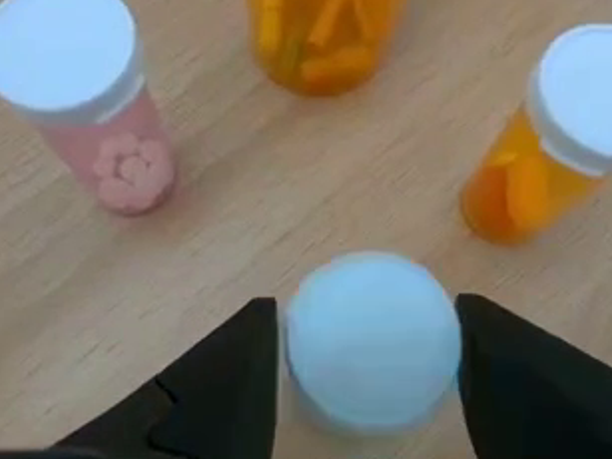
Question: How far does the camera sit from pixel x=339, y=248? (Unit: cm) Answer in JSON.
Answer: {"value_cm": 16.2}

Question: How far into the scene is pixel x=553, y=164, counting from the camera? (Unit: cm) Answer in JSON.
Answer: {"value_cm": 11.6}

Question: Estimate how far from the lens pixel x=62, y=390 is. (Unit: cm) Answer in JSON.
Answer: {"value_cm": 15.0}

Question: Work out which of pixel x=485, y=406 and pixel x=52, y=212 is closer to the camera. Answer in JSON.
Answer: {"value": "pixel x=485, y=406"}

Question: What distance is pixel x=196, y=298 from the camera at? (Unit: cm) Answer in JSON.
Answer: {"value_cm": 15.7}

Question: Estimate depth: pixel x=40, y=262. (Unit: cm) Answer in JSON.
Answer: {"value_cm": 15.8}

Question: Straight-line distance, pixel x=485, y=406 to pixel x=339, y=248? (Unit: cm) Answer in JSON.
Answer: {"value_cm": 7.6}

